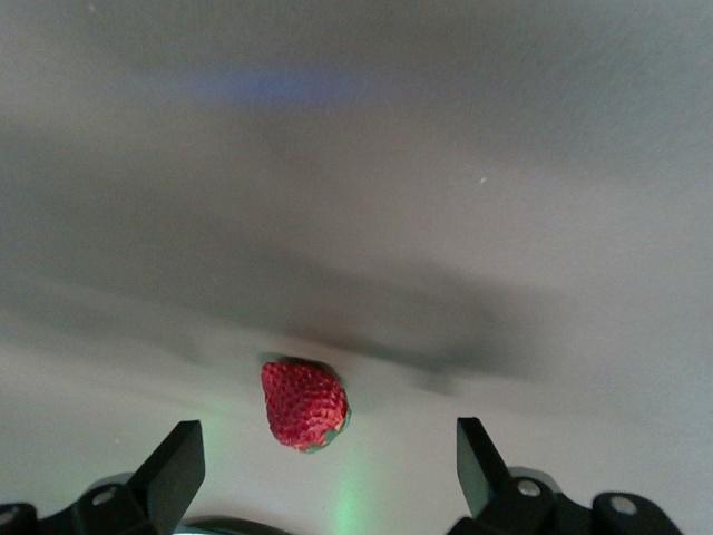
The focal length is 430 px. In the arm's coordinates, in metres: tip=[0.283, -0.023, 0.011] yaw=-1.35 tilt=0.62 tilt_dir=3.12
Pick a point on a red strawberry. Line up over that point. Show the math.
Red strawberry: at (305, 398)
Spot straight below the gripper: (330, 426)
Error right in the picture: about -0.010 m
Error up in the picture: about 0.010 m
Picture right, in the arm's axes = (cos(yaw), sin(yaw)) = (cos(-1.35), sin(-1.35)) = (0.219, -0.976)
Picture up, in the arm's axes = (-sin(yaw), cos(yaw)) = (0.976, 0.219)
Move = error right * picture right + error up * picture up = -0.010 * (0.219, -0.976) + 0.010 * (0.976, 0.219) = (0.008, 0.012) m
Target = tip + move = (0.283, -0.023) + (0.008, 0.012) = (0.291, -0.011) m
Distance to move = sqrt(0.008^2 + 0.012^2) = 0.014 m
Already lined up (within 0.02 m)? 0.014 < 0.02, so yes
